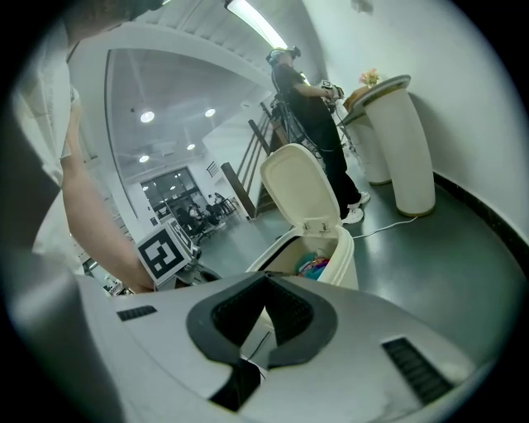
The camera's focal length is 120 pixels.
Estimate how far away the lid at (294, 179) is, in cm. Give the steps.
Actual size ≈ 24.7 cm
Edge pixels: (277, 149), (323, 230)
Size in pixels = √((323 − 277)² + (230 − 149)²) = 93 px
Depth = focal length × actual size ÷ size in pixels = 120 × 24.7 ÷ 93 = 31.9 cm
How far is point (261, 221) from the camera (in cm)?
229.9
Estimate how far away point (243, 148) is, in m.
3.097
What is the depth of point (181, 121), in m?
3.897
